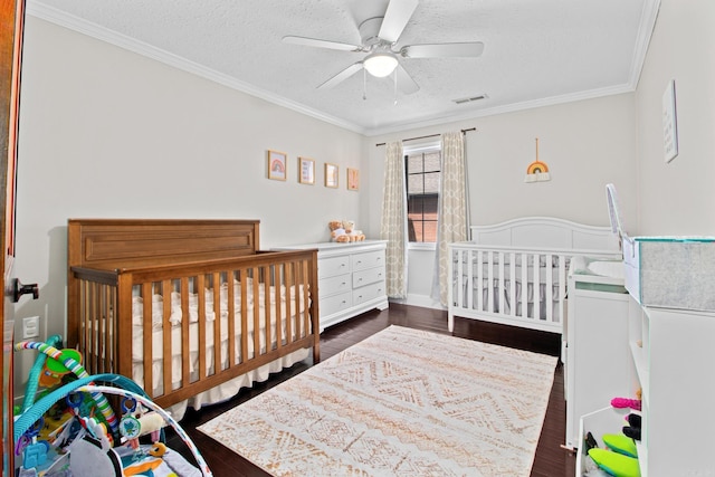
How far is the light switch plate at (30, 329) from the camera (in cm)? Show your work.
Edges: (31, 316), (31, 339)
Actual span ≈ 12.7 cm
Apparent span = 339 − 316 = 23 px
Focal length ≈ 350 px
Distance from the camera = focal length × actual span ÷ apparent span = 350 × 12.7 ÷ 23 = 193.3 cm
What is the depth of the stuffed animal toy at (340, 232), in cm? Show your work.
Edges: (328, 228), (351, 228)
Actual span ≈ 27.4 cm
Apparent span = 351 − 328 = 23 px
Distance from the camera = focal length × actual span ÷ apparent span = 350 × 27.4 ÷ 23 = 417.0 cm
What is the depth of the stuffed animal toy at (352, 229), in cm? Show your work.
Edges: (345, 235), (365, 235)
Actual span ≈ 25.2 cm
Apparent span = 365 − 345 = 20 px
Distance from the camera = focal length × actual span ÷ apparent span = 350 × 25.2 ÷ 20 = 441.0 cm
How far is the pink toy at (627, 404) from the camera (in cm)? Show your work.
Edges: (609, 402), (641, 404)
Actual span ≈ 12.6 cm
Apparent span = √((641 − 609)² + (404 − 402)²) = 32 px
Distance from the camera = focal length × actual span ÷ apparent span = 350 × 12.6 ÷ 32 = 137.8 cm
